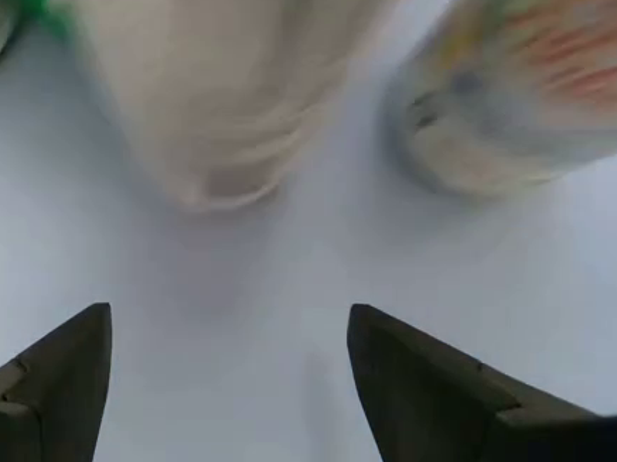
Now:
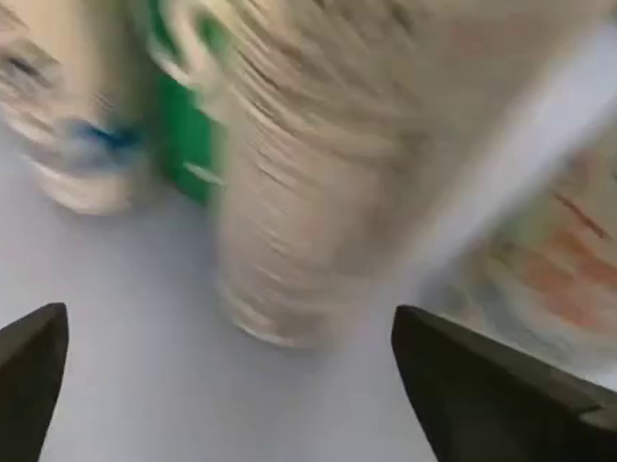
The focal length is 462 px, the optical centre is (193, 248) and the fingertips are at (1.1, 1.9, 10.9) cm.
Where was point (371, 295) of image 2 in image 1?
[323, 118]
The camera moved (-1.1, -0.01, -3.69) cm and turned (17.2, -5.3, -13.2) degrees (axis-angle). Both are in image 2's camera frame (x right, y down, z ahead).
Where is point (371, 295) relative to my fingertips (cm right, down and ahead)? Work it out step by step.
Same point in image 1: (323, 118)
Lens distortion: small, but the shift is too small to rely on once the turn is undone
Estimated depth ≈ 18.9 cm
Right of the camera = (x - centre x) · depth / focal length = (371 - 193) · 18.9 / 462 = 7.3 cm
Down from the camera = (y - centre y) · depth / focal length = (295 - 248) · 18.9 / 462 = 1.9 cm
Offset = (right, down, depth) - fingertips = (7.3, 1.9, 18.9) - (1.1, 1.9, 10.9) = (6.2, 0.0, 8.0) cm
Between the fingers? no
